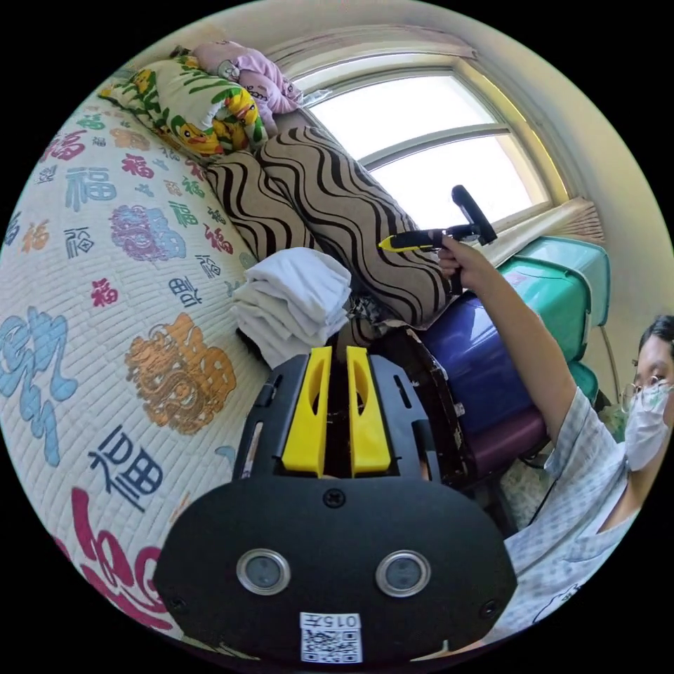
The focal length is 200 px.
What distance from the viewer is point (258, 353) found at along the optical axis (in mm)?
355

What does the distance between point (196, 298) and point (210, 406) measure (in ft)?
0.57

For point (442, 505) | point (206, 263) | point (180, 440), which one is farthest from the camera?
point (206, 263)

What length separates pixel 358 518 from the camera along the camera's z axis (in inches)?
1.58

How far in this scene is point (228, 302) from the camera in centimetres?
33.8

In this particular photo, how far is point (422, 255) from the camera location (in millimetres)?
532

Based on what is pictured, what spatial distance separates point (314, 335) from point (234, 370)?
0.14 meters

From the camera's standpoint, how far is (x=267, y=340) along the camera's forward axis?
30.0 centimetres

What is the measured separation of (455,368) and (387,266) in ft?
1.09

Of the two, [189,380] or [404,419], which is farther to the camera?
[189,380]

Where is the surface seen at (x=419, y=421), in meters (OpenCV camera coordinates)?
(0.033, 0.032, 0.074)

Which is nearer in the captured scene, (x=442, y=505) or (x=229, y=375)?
(x=442, y=505)

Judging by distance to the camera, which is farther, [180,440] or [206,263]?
[206,263]

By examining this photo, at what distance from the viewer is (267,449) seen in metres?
0.06

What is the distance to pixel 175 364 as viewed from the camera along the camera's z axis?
7.47 inches

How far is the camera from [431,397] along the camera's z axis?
373mm

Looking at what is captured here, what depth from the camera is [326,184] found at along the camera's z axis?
0.47 m

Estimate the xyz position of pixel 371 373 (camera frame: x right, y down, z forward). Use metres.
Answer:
(0.016, 0.015, 0.098)

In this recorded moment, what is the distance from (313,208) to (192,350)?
0.51m

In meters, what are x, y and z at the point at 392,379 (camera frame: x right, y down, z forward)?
(0.026, 0.017, 0.094)

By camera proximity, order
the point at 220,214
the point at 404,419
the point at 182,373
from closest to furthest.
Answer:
the point at 404,419 < the point at 182,373 < the point at 220,214

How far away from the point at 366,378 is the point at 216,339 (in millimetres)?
273

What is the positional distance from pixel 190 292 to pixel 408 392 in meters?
0.34
